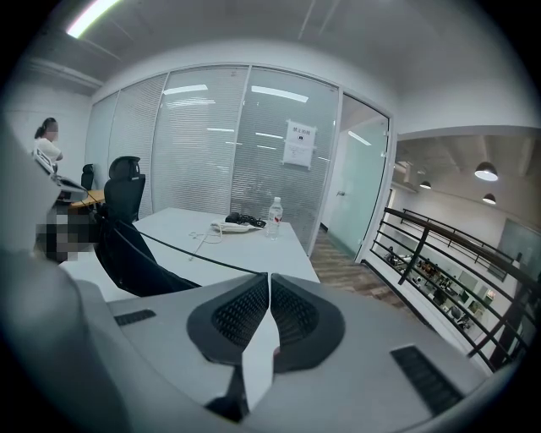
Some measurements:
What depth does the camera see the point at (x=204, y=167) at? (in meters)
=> approximately 1.27 m
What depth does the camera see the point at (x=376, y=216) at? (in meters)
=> approximately 1.58 m
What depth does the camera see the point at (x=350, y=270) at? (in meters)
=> approximately 1.62 m
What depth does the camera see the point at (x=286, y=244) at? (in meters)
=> approximately 0.64 m
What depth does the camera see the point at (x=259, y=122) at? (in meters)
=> approximately 1.17 m
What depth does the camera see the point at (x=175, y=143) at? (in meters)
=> approximately 1.15 m
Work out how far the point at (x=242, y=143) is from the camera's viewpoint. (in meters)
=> approximately 1.23 m
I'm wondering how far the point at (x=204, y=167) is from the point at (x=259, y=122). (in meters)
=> approximately 0.76 m
